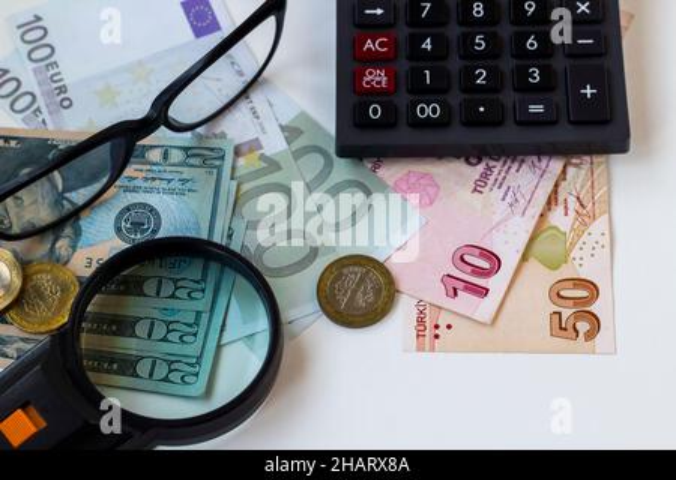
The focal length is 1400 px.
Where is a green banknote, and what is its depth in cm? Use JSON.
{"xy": [164, 348], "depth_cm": 45.5}
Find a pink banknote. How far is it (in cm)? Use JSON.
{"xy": [469, 225], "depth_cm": 47.1}
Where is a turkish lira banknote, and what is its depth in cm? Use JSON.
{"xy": [541, 282], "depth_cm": 46.4}
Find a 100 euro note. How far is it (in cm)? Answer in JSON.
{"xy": [302, 209], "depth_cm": 47.5}
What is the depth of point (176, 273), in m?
0.461
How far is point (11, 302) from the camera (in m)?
0.461
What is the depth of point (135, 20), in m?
0.501
